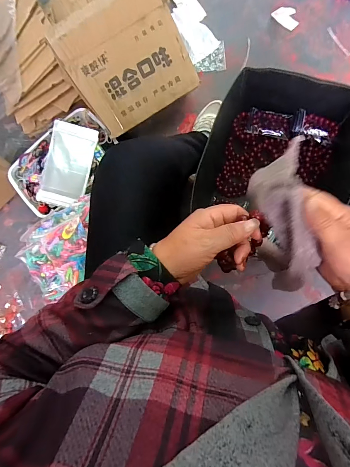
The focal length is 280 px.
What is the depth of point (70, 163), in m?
0.71
